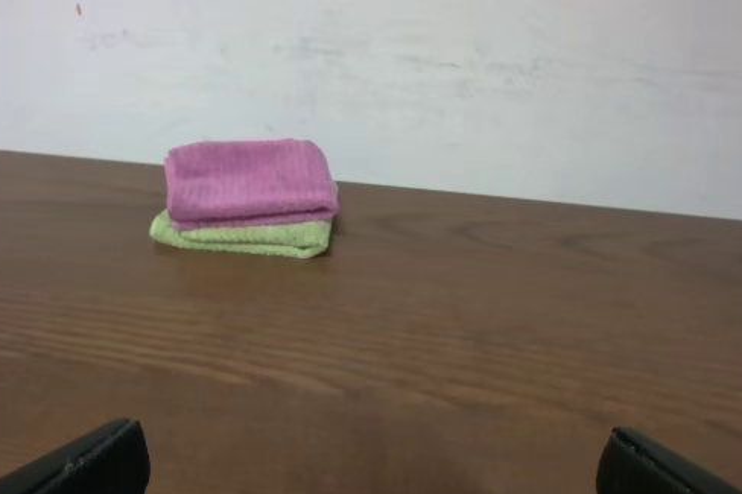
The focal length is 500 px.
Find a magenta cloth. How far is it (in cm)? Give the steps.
Pixel: (250, 183)
Edge pixels: (167, 187), (331, 178)
Apparent size = sqrt((331 - 167)**2 + (187 - 178)**2) = 164 px
True size ~ 15.3 cm
Distance = focal length * true size / apparent size = 500 * 15.3 / 164 = 46.6 cm
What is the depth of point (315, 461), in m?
0.281
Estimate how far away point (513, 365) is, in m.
0.359
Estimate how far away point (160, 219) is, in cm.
46.7
